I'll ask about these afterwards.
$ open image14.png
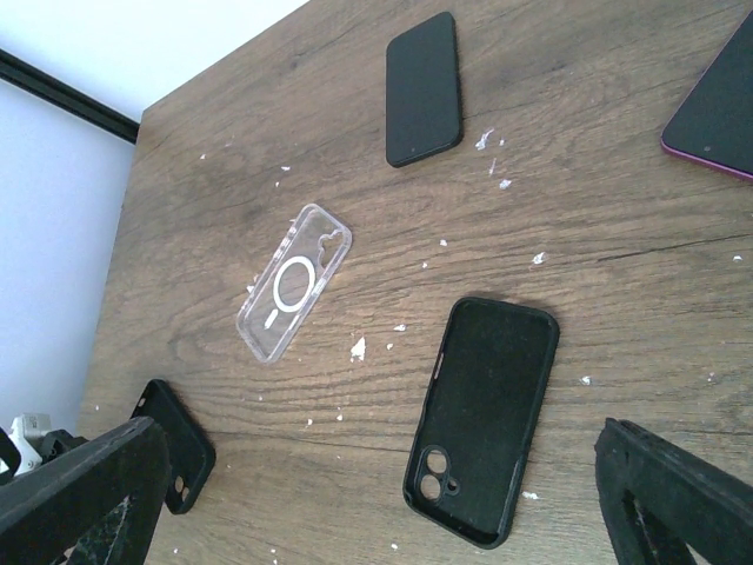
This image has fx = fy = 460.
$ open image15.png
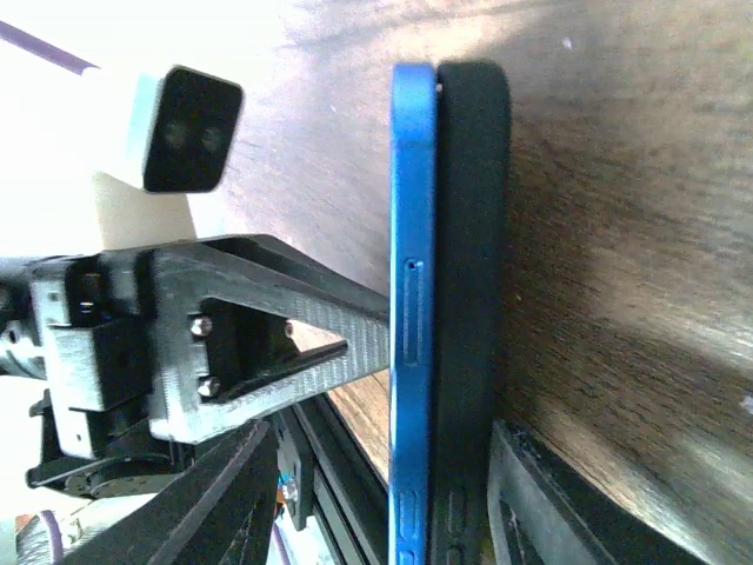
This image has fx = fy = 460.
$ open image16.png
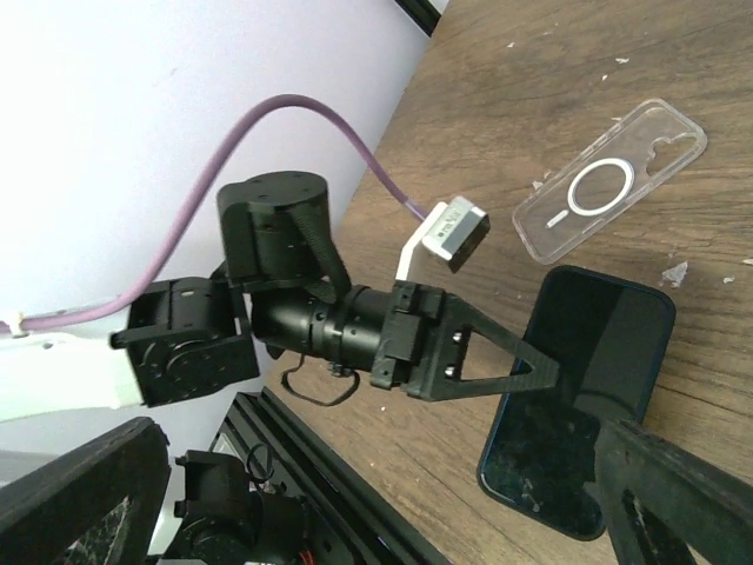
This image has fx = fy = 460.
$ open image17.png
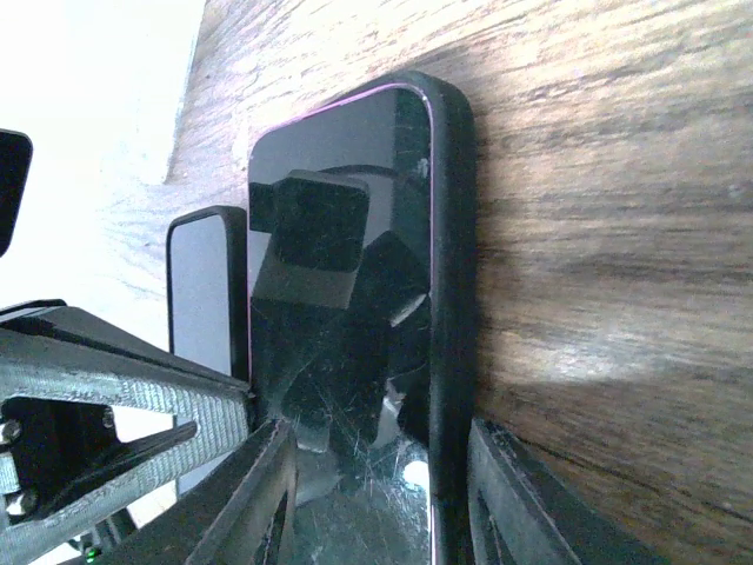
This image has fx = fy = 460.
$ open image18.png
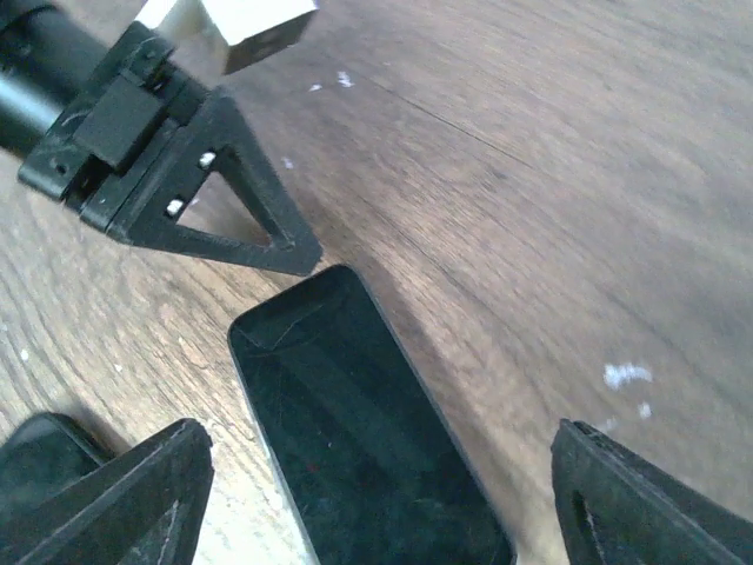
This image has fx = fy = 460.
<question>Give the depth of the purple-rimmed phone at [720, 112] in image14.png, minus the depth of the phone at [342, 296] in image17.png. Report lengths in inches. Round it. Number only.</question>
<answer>6</answer>
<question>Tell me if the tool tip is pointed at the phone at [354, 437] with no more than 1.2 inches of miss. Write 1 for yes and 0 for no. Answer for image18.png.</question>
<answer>0</answer>
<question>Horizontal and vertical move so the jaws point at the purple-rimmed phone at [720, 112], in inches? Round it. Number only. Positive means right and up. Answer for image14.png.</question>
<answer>8, 2</answer>
